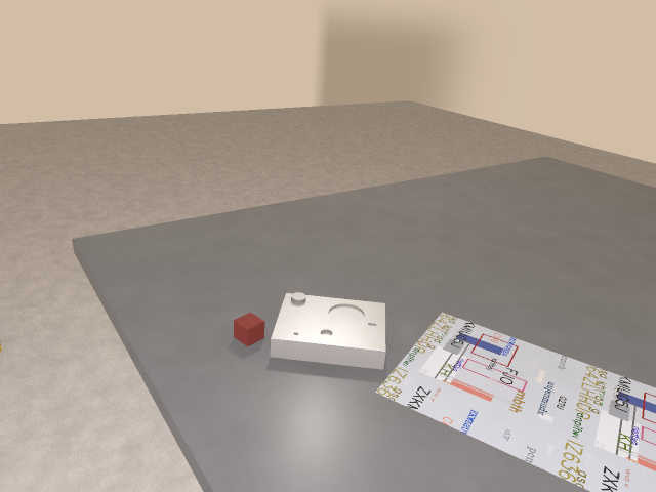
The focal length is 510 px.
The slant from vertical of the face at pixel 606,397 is 90°.
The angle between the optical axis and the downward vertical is 65°.
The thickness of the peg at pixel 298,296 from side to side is 0.020 m.
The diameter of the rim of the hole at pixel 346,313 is 0.047 m.
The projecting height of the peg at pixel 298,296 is 0.006 m.
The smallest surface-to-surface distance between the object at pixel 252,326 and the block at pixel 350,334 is 0.014 m.
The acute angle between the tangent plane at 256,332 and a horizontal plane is 90°.
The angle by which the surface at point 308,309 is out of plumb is 90°.
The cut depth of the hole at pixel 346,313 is 0.003 m.
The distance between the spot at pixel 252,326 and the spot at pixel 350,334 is 0.120 m.
